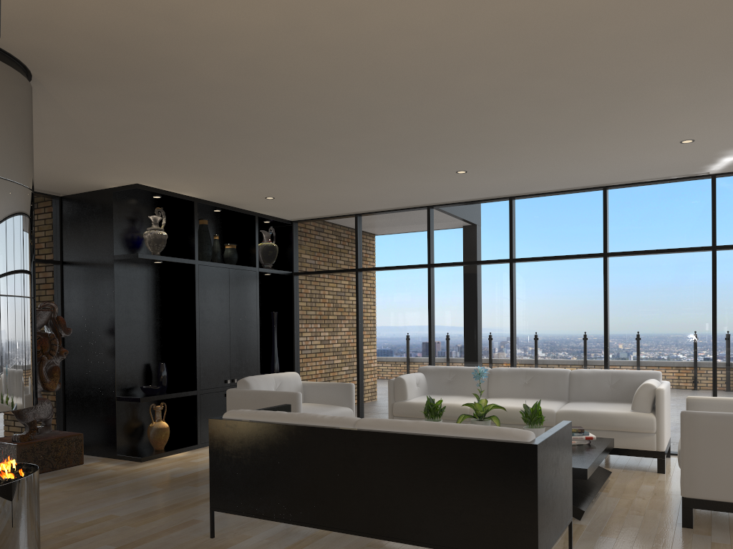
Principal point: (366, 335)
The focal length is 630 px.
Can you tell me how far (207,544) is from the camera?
3.82 m

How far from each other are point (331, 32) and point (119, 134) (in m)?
2.27

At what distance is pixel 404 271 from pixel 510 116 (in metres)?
3.48

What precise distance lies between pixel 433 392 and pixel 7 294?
4758 mm

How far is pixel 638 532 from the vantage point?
13.0 ft

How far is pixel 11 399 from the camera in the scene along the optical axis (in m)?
3.24

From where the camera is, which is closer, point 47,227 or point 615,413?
point 615,413

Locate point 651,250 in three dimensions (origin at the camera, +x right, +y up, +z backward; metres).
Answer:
(2.85, 0.85, -6.32)

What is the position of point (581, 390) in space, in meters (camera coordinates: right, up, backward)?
(2.16, -0.56, -6.34)

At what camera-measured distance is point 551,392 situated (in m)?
6.49

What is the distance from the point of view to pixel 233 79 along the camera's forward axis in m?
3.63

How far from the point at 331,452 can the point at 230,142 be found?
2.67 meters

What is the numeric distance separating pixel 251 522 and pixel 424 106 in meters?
2.98

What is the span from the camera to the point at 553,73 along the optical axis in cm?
360

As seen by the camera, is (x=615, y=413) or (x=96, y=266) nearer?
(x=615, y=413)

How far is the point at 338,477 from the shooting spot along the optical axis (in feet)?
11.4

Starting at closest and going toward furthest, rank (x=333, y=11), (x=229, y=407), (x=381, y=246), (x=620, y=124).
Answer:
(x=333, y=11), (x=620, y=124), (x=229, y=407), (x=381, y=246)

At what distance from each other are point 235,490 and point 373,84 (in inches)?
101

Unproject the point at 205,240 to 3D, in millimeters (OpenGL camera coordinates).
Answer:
(-1817, 1069, -7144)

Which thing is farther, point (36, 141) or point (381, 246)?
point (381, 246)

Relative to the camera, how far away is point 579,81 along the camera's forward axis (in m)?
3.71

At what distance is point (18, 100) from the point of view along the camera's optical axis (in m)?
3.32

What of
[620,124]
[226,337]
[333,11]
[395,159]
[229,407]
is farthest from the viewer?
[226,337]
